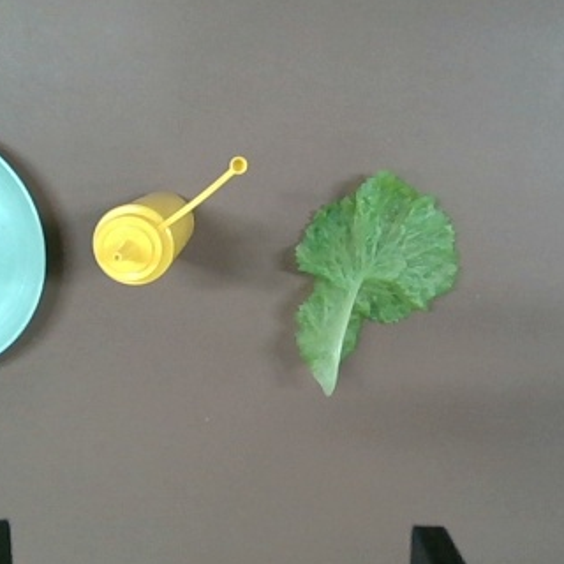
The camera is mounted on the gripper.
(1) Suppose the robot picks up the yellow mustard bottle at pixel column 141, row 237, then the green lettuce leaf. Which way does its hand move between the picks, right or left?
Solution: Right
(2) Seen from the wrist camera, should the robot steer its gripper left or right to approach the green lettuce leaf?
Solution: Right
